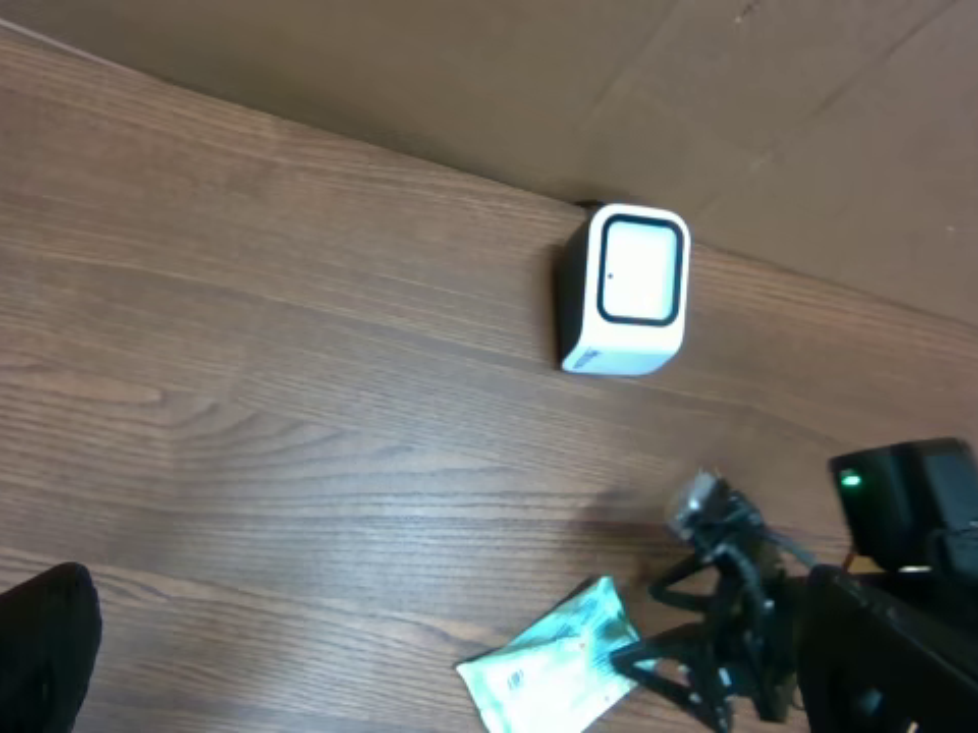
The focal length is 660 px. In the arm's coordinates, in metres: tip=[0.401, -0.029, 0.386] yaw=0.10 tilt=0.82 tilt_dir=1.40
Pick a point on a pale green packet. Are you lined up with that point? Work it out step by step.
Pale green packet: at (545, 683)
Spot straight below the gripper: (275, 589)
Gap right in the picture: about 0.198 m
Gap up in the picture: about -0.063 m
Picture right, in the arm's axes = (cos(yaw), sin(yaw)) = (cos(0.10), sin(0.10)) = (0.995, 0.100)
Picture up, in the arm's axes = (-sin(yaw), cos(yaw)) = (-0.100, 0.995)
Move = gap right * picture right + gap up * picture up = 0.198 * (0.995, 0.100) + (-0.063) * (-0.100, 0.995) = (0.203, -0.043) m
Target = tip + move = (0.401, -0.029) + (0.203, -0.043) = (0.604, -0.072) m
Distance to move = sqrt(0.203^2 + (-0.043)^2) = 0.208 m
Lined up (within 0.02 m)? 0.208 >= 0.02, so no
